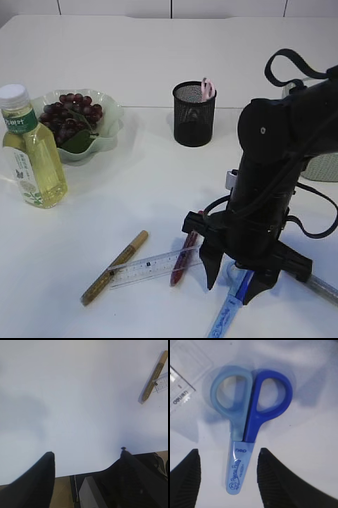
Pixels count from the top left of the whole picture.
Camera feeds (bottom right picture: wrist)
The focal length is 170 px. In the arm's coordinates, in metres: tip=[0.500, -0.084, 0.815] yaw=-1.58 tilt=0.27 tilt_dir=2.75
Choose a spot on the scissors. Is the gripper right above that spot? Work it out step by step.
Scissors: pixel (247, 424)
Where the gripper would land: (229, 439)
Gap right in the picture ~ 0.013 m
Gap up in the picture ~ 0.015 m
Picture right, in the arm's axes = (cos(yaw), sin(yaw)) = (cos(-1.58), sin(-1.58)) = (-0.009, -1.000)
Picture up, in the arm's axes = (-sin(yaw), cos(yaw)) = (1.000, -0.009)
Move = gap right * picture right + gap up * picture up = 0.013 * (-0.009, -1.000) + 0.015 * (1.000, -0.009) = (0.015, -0.013) m
Target = tip + move = (0.500, -0.084) + (0.015, -0.013) = (0.515, -0.097) m
Distance to move = sqrt(0.015**2 + (-0.013)**2) = 0.01985 m
Lined up (within 0.02 m)? 0.01985 < 0.02, so yes
